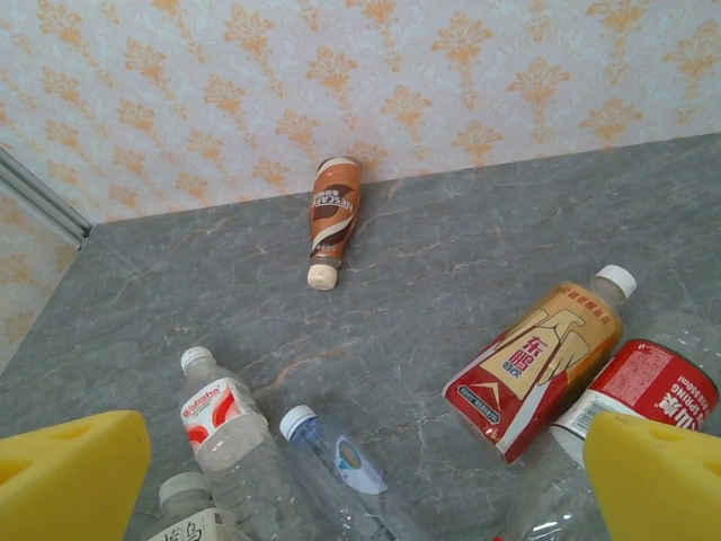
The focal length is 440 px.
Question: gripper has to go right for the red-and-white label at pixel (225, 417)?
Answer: no

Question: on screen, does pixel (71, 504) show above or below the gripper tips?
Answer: In the picture, pixel (71, 504) is below the gripper tips.

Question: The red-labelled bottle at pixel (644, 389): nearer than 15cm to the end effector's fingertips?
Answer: no

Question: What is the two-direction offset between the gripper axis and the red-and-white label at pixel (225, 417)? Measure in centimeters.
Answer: The in-plane displacement from the gripper axis to the red-and-white label at pixel (225, 417) amounts to 12.1cm to the left and 21.2cm down.

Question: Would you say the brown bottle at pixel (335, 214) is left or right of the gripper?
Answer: In the photo, the brown bottle at pixel (335, 214) is found to the left of the gripper.

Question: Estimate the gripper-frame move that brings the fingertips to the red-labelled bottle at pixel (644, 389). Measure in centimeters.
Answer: In the end effector's own frame, reaching the red-labelled bottle at pixel (644, 389) takes a move of 18.7cm to the right, 12.9cm down and 15.8cm forward.

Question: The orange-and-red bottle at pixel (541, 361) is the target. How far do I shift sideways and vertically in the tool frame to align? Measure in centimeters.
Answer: In the tool frame, pointing the fingers straight at the orange-and-red bottle at pixel (541, 361) calls for a shift of 12.9cm to the right and 13.0cm down.

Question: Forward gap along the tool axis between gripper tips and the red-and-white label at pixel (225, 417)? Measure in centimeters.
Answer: In the pointing direction, the distance still to close between the jaws and the red-and-white label at pixel (225, 417) is 21.7cm.

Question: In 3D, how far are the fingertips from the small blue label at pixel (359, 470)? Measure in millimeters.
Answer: Distance from the claw tips to the small blue label at pixel (359, 470) is estimated at 317mm.

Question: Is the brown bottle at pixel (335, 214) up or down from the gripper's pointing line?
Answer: In the gripper frame, the vertical direction toward the brown bottle at pixel (335, 214) is down.

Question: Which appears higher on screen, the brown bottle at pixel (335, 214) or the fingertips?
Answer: The brown bottle at pixel (335, 214) is higher in the picture.

